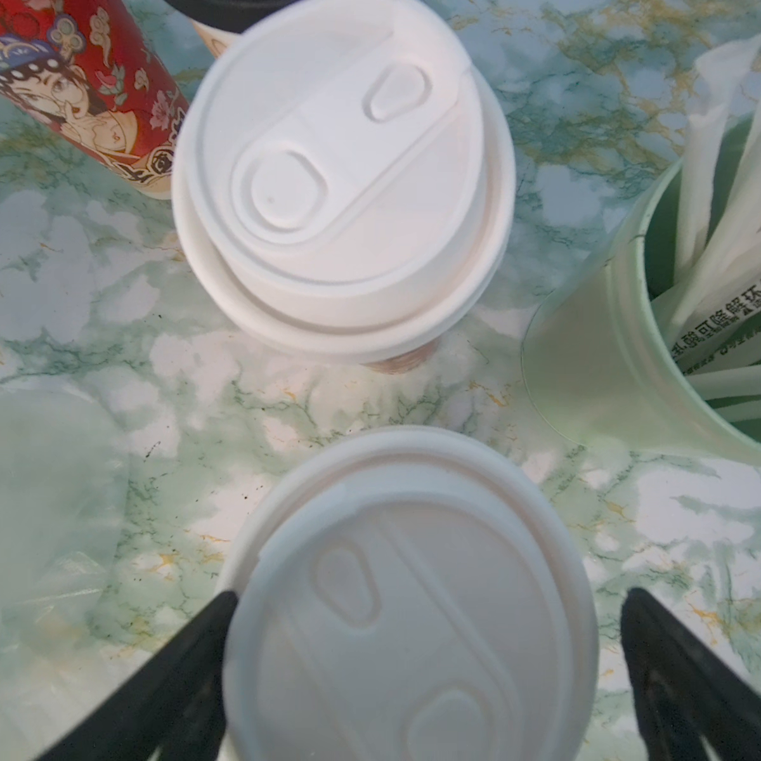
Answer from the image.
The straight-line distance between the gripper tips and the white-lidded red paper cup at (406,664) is 1.2 cm.
